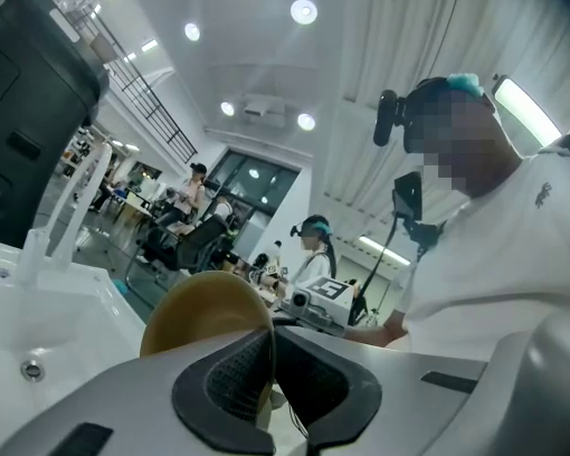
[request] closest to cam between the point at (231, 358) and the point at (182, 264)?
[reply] The point at (231, 358)
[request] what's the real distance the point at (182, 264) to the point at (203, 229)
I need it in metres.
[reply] Approximately 0.36 metres
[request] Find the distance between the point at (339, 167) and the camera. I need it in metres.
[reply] Approximately 2.24 metres
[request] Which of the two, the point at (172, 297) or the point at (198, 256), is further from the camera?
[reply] The point at (198, 256)
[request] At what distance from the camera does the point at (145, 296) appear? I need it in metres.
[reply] Approximately 1.13 metres
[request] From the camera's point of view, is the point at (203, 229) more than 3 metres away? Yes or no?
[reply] No
